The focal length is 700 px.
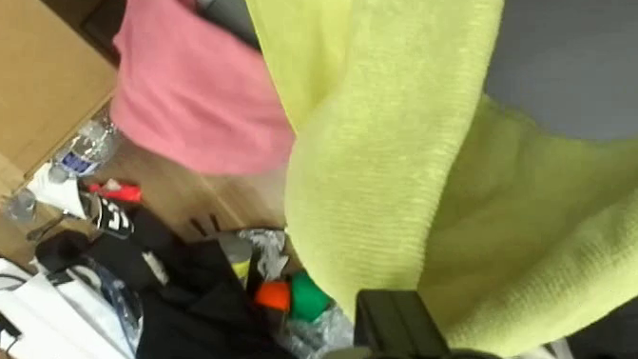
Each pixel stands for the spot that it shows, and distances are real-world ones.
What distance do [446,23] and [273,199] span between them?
73.5cm

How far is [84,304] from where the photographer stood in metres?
1.073

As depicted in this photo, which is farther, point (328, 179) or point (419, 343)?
point (328, 179)

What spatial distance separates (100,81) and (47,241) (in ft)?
2.054

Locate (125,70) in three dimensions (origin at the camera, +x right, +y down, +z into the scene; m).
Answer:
(-0.108, -0.060, 0.385)

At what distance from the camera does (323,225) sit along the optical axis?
0.183 metres

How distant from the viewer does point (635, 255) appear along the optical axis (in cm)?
17.9

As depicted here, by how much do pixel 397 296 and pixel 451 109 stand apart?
0.048 m

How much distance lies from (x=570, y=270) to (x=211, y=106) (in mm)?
240

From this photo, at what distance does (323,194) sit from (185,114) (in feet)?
0.696

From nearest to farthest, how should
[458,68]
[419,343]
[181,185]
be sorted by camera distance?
[419,343] → [458,68] → [181,185]

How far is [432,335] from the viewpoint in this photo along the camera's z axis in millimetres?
143

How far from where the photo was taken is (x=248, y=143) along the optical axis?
40.2 cm

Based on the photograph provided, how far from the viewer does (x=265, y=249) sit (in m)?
0.947

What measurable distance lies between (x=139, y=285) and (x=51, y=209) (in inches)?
6.75

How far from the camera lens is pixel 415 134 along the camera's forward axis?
0.177m

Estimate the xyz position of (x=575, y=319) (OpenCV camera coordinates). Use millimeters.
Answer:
(65, 36, 182)

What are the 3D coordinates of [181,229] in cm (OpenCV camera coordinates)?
(-19.7, 7.0, 97.7)

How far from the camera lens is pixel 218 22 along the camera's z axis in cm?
35.6

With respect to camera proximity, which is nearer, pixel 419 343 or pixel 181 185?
pixel 419 343

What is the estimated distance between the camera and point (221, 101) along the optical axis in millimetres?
376

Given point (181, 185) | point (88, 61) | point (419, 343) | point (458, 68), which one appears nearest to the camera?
point (419, 343)

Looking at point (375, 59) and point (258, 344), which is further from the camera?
point (258, 344)
